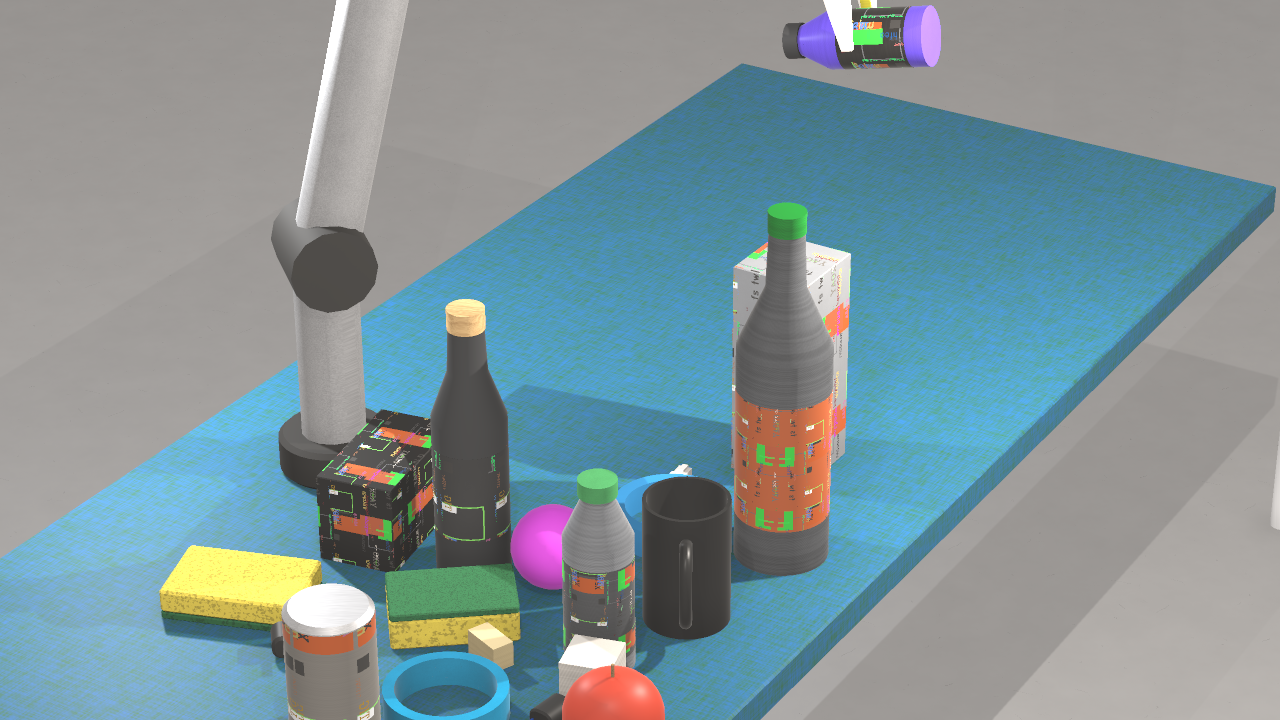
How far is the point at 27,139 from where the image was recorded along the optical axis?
4961mm

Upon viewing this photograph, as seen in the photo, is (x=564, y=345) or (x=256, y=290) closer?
(x=564, y=345)

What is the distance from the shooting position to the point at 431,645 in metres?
2.391

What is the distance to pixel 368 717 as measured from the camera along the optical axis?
224.2 cm

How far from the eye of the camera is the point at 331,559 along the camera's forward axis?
2503 mm

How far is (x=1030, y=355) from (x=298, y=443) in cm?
66.8

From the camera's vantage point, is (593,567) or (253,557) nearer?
(593,567)

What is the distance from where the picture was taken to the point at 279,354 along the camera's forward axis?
4321 millimetres

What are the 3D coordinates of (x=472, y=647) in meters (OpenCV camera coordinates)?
(-0.127, 0.218, 2.378)

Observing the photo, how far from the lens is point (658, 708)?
87.98 inches

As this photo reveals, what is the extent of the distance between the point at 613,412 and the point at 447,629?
387 millimetres

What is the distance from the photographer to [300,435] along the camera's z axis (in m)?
2.612

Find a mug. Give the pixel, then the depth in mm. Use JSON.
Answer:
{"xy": [686, 557], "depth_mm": 2339}

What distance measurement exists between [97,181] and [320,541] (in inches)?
95.66

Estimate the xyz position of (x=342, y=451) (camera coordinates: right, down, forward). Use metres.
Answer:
(-0.237, 0.073, 2.505)

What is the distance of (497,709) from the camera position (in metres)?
2.282

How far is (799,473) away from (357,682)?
415mm

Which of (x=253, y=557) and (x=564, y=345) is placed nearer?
(x=253, y=557)
